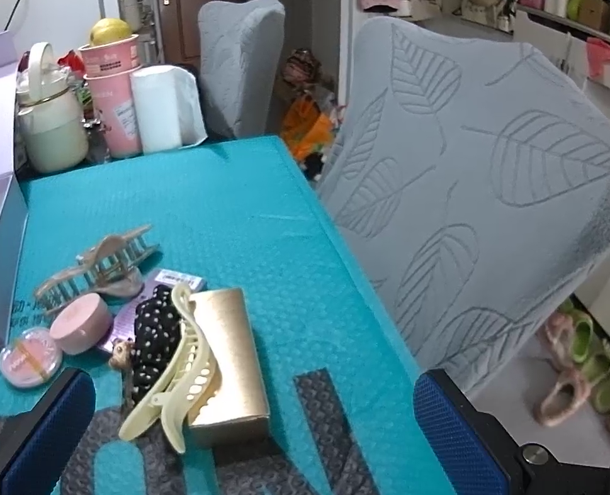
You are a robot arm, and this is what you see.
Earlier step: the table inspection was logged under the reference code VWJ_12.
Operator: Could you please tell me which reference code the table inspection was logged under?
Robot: The table inspection was logged under reference code VWJ_12.
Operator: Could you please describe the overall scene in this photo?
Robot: A table with a bright teal covering holds a small group of hair clips, round pink containers and a shiny gold box. Chairs with grey leaf-patterned covers stand around it, and a pale jug, a pink container and a white paper roll are at the far end. Some shoes are on the floor to the right, and the gripper's dark blue fingers show at the bottom of the view.
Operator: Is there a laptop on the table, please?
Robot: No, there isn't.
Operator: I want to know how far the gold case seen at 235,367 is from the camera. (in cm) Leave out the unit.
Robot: 21.4
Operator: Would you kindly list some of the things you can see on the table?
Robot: Hair clips, gold box, round pink containers, paper roll, pale jug
